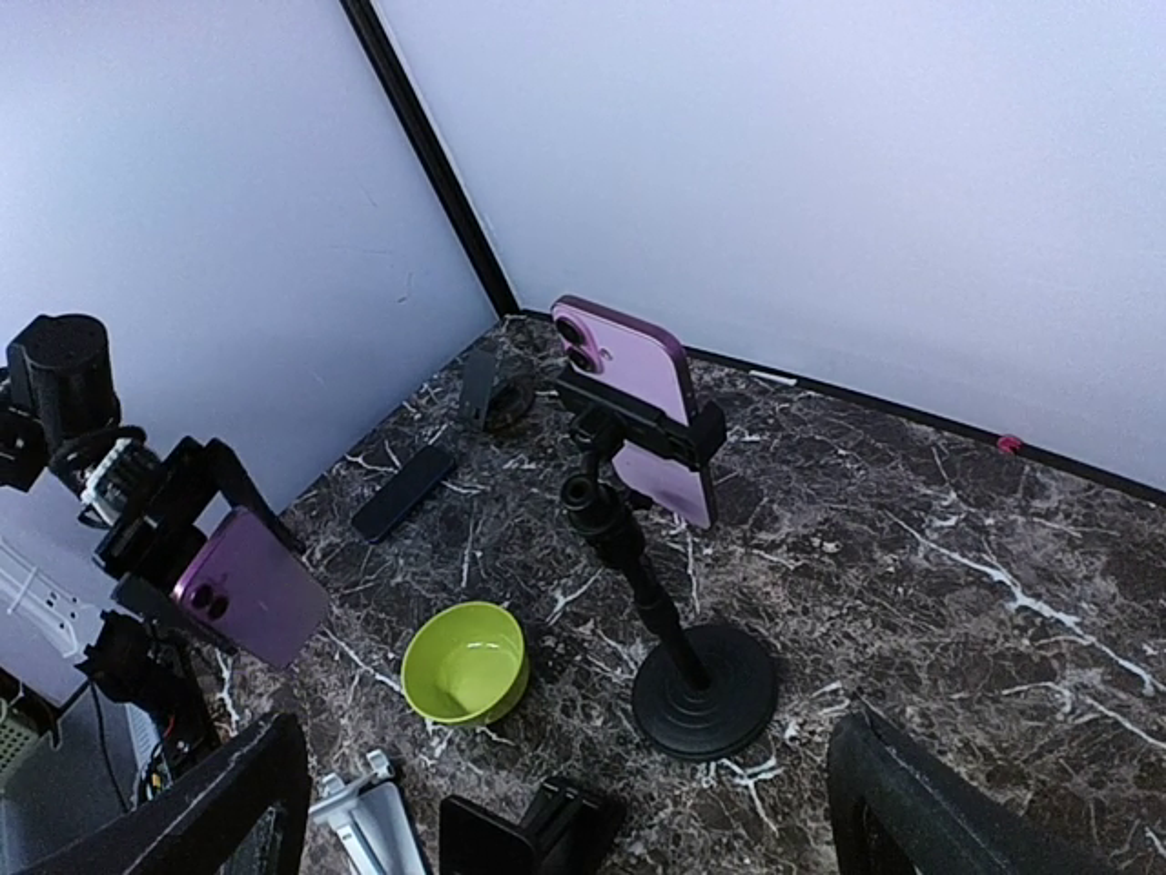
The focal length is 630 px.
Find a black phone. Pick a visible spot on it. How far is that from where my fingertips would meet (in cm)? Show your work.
Where the fingertips would meet: at (568, 756), depth: about 9.4 cm
Black phone: at (430, 465), depth: about 76.9 cm
Forward = object depth - fingertip depth = 76.9 - 9.4 = 67.5 cm
Right of the fingertips: about -16.9 cm
Down from the fingertips: about -1.9 cm
Straight-line distance = sqrt(forward^2 + right^2 + down^2) = sqrt(67.5^2 + (-16.9)^2 + (-1.9)^2) = 69.6 cm
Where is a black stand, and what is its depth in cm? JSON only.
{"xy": [569, 828], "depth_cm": 37.8}
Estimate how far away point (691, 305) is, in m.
0.739
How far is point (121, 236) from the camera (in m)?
0.622
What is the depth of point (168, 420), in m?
0.731
